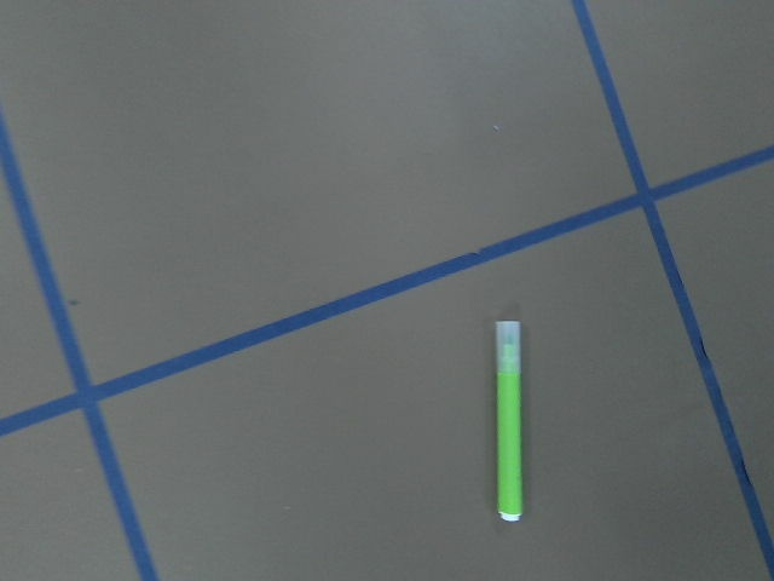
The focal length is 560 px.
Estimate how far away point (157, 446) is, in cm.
36.0
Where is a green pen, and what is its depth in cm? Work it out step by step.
Pixel: (509, 329)
Edge pixels: (508, 321), (510, 521)
Apparent size = sqrt((510 - 508)^2 + (521 - 321)^2) = 200 px
Physical size: about 13.5 cm
Depth = focal length * physical size / apparent size = 560 * 13.5 / 200 = 37.8 cm
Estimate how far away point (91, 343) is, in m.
0.36
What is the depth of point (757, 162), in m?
0.42
